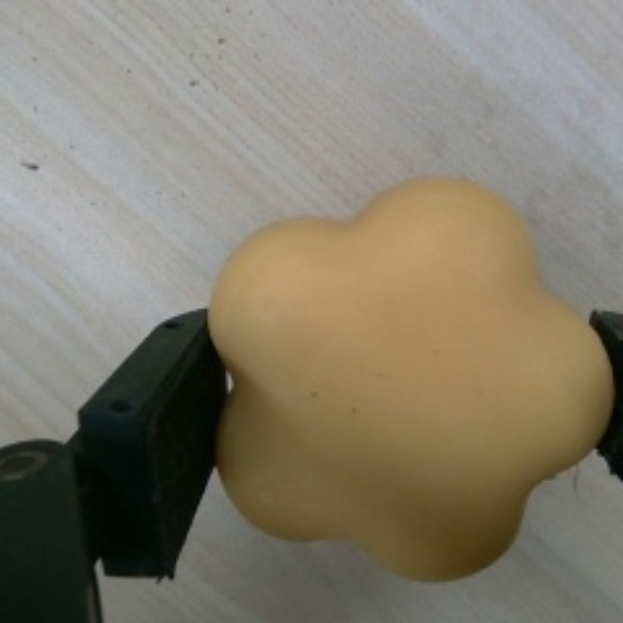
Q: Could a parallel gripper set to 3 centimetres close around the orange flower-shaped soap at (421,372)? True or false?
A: False
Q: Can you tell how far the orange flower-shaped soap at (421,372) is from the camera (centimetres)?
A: 7.6
